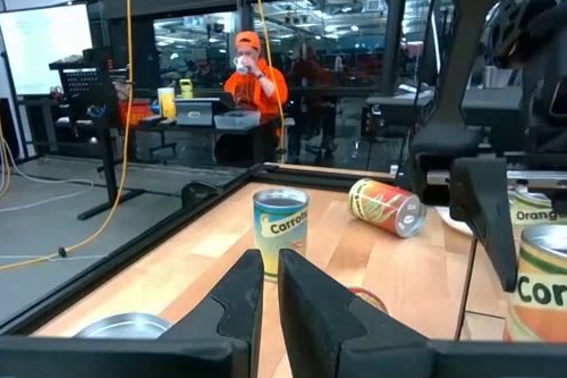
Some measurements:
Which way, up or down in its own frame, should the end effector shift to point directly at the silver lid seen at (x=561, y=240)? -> Down.
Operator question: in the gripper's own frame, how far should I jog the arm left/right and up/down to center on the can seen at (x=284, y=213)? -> 0.045 meters to the right, 0.101 meters down.
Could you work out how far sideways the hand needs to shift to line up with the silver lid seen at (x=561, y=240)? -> 0.161 meters to the right.
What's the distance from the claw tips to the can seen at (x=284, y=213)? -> 0.305 meters.
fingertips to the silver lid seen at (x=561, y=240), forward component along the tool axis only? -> 0.075 meters.
